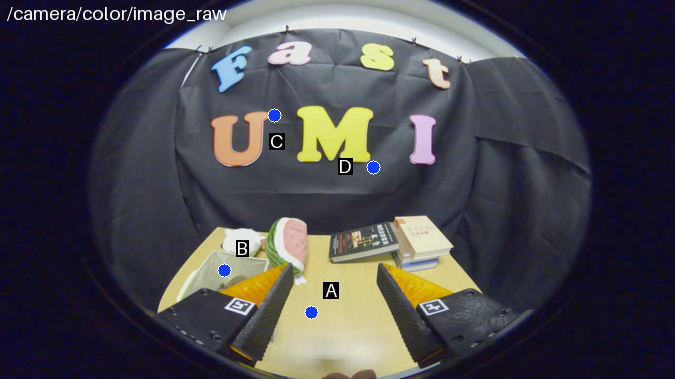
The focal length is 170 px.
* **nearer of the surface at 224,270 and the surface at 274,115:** the surface at 224,270
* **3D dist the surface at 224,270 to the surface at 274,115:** 77.6 cm
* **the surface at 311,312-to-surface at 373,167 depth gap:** 46.1 cm
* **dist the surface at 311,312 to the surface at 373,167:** 74.6 cm
